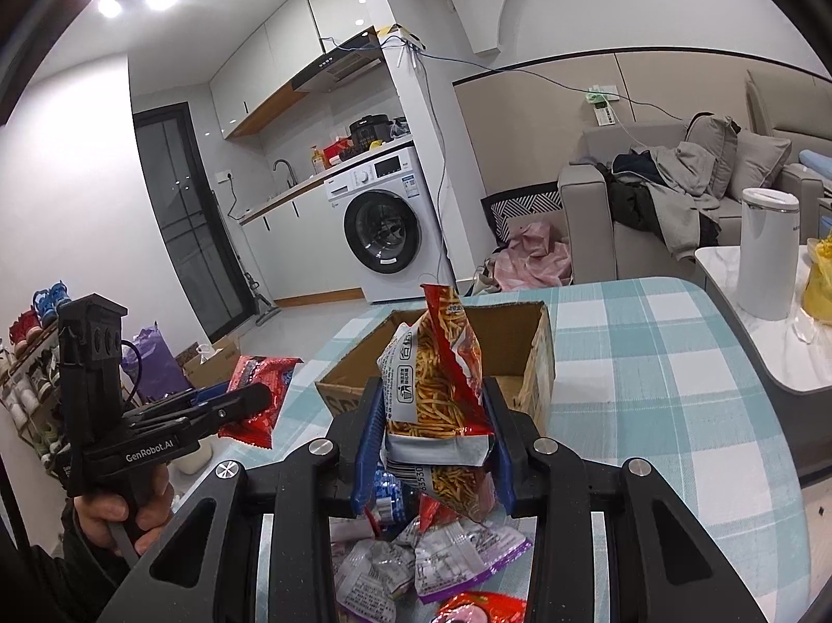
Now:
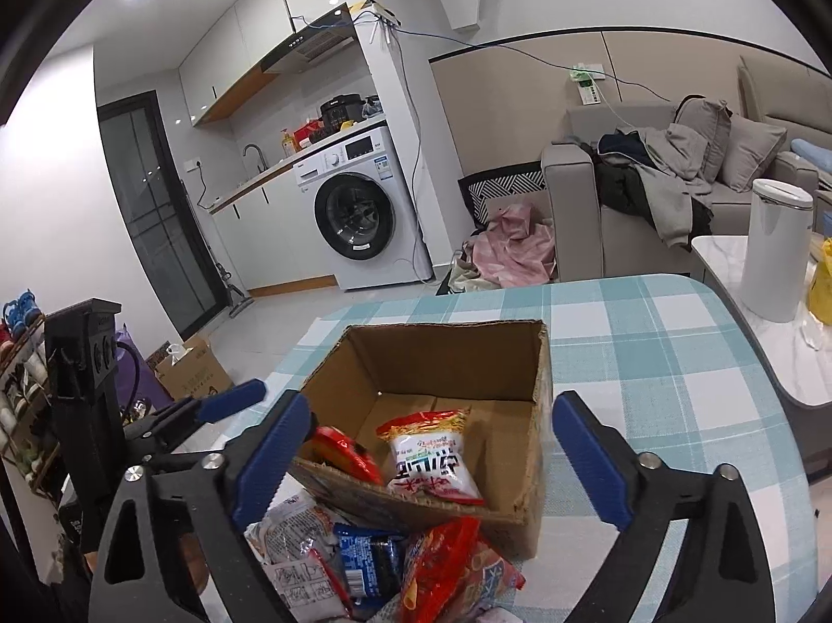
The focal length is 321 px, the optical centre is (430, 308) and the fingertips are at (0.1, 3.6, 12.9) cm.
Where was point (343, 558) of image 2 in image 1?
[375, 488]
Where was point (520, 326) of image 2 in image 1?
[526, 306]
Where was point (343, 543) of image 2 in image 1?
[376, 476]
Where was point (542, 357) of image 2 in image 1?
[540, 330]
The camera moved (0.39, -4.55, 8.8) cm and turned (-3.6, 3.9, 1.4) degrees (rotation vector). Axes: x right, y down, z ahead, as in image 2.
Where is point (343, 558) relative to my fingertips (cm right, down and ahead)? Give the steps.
Match in image 1: (375, 488)
Lens distortion: too large to triangulate
Depth ≈ 20.1 cm
Right of the camera ≈ -7.4 cm
Down from the camera ≈ 21.1 cm
From the fingertips = (right, down, depth) − fingertips = (-7.4, 21.1, 20.1) − (0.1, 3.6, 12.9) = (-7.5, 17.5, 7.2) cm
Would the fingertips close on that exact spot? no
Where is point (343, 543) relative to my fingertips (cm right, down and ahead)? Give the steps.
Match in image 1: (376, 476)
Lens distortion: too large to triangulate
Depth ≈ 21.1 cm
Right of the camera ≈ -7.5 cm
Down from the camera ≈ 20.1 cm
From the fingertips = (right, down, depth) − fingertips = (-7.5, 20.1, 21.1) − (0.1, 3.6, 12.9) = (-7.6, 16.5, 8.2) cm
Would the fingertips close on that exact spot? no
